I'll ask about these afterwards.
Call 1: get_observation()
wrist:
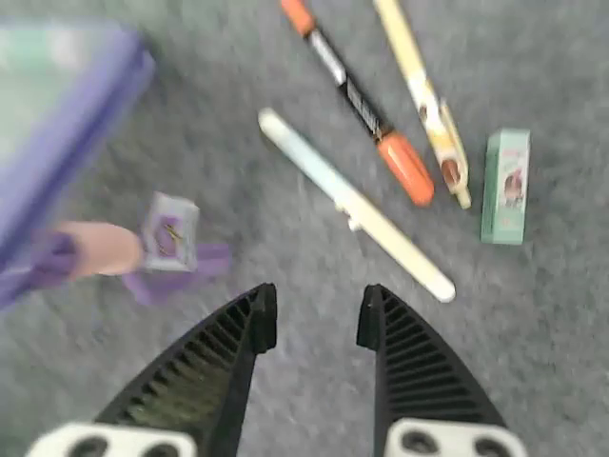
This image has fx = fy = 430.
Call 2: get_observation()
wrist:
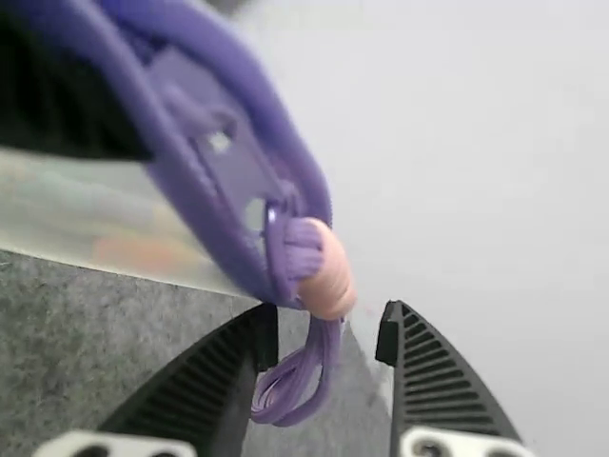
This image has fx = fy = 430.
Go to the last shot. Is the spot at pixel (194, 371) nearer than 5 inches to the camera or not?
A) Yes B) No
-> A
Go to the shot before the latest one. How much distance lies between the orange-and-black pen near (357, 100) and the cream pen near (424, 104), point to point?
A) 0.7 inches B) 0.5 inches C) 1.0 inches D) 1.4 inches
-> D
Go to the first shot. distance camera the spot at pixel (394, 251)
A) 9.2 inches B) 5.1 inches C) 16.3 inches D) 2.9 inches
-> A
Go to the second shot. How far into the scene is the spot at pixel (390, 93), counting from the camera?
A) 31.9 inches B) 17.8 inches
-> B
